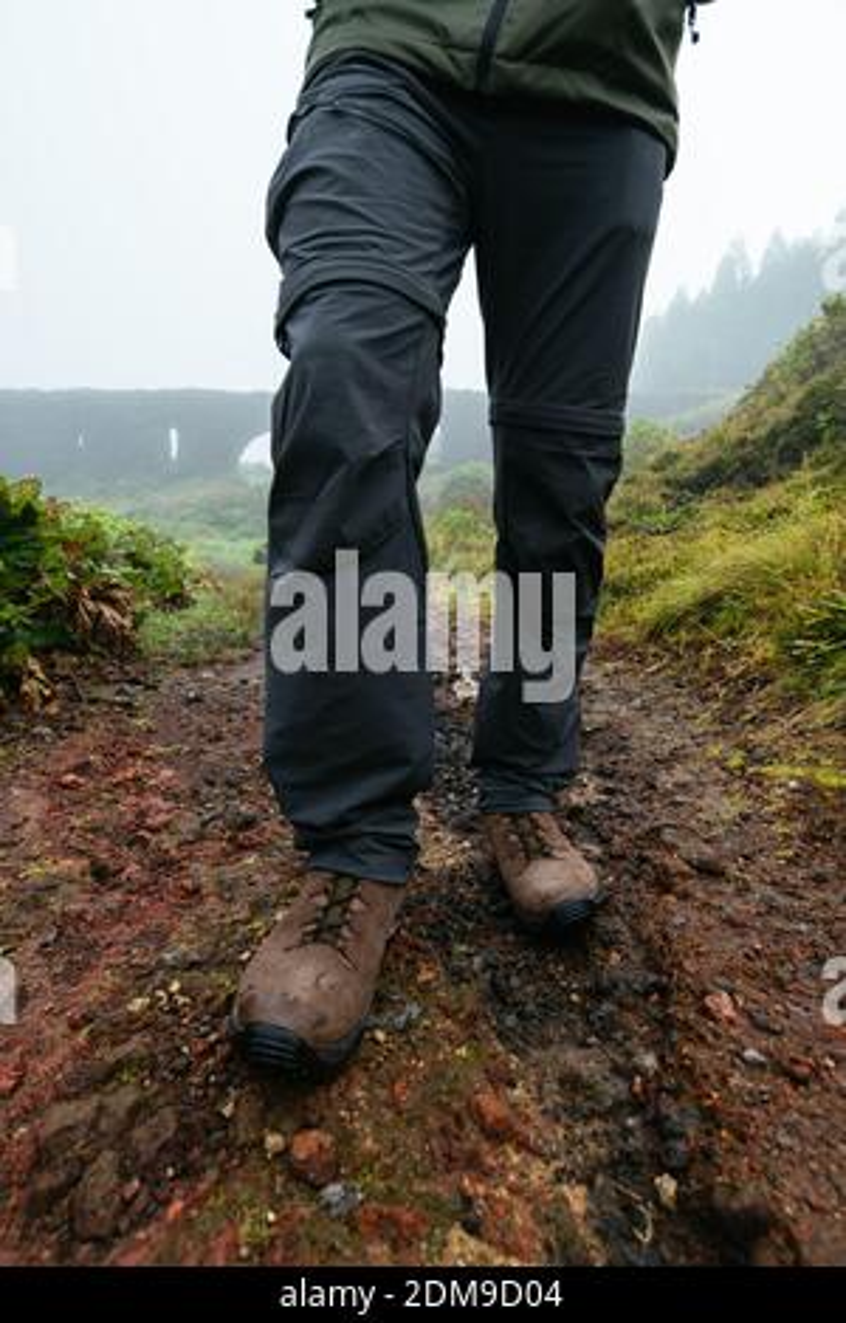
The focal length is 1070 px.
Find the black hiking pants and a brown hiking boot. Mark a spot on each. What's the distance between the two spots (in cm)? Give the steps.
Black hiking pants: at (384, 407), depth ~ 95.3 cm
Brown hiking boot: at (317, 974), depth ~ 91.4 cm
Difference in the image plane ~ 49.5 cm
Depth difference = 95.3 - 91.4 = 3.9 cm
Distance = sqrt(difference in the image plane**2 + depth difference**2) = sqrt(49.5**2 + 3.9**2) = 49.7 cm
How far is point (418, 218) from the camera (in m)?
1.01
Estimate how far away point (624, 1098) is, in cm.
92.8
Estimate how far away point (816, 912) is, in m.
1.19
